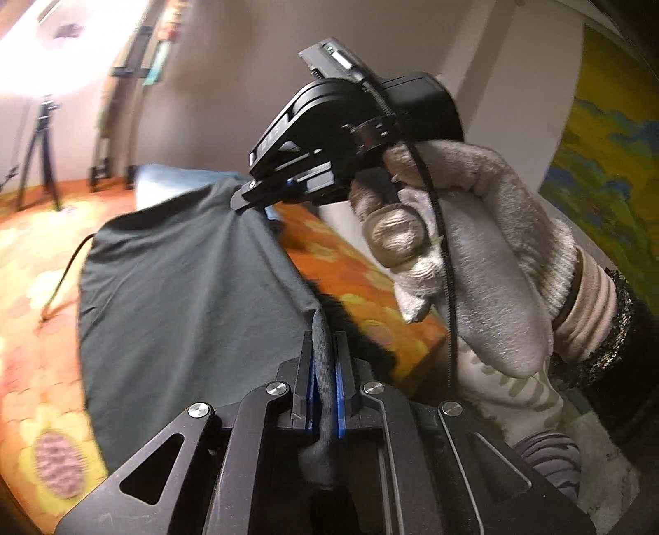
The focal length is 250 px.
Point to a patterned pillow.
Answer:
(547, 452)

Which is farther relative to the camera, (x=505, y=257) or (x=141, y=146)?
(x=141, y=146)

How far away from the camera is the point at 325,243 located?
510 mm

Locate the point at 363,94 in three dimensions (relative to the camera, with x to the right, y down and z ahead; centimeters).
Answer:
(2.0, -9.2, 10.6)

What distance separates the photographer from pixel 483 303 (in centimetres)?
10.5

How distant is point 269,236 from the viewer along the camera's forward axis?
17.7 centimetres

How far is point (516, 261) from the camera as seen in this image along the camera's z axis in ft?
0.323

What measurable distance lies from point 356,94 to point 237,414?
0.144 meters

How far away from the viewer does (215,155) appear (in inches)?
22.25

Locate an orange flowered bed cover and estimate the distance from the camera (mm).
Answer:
[349, 267], 464 mm

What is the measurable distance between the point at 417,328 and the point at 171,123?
0.676 m

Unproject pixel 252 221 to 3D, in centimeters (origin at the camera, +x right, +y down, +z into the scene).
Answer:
(-5.7, -4.1, 19.3)

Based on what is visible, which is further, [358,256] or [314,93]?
[358,256]

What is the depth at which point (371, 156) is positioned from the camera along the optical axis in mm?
129

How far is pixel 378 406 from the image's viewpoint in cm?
7.0

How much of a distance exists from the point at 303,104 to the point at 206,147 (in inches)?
22.16

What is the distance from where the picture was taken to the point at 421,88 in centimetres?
9.9

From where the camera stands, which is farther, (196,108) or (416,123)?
(196,108)

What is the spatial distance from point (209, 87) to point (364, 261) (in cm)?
55.0
